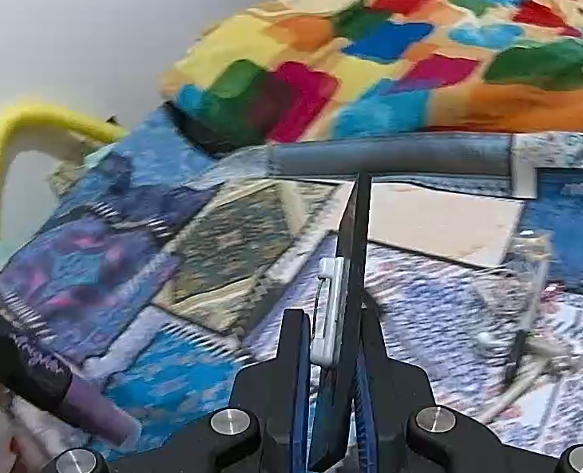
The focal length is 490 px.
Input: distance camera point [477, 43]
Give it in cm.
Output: 72.8 cm
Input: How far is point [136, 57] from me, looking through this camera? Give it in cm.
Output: 150.3 cm
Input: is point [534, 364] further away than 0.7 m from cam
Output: no
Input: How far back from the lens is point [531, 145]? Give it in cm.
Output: 50.8 cm
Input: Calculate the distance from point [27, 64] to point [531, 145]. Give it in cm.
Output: 126.1 cm
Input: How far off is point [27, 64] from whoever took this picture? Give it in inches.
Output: 46.0 in
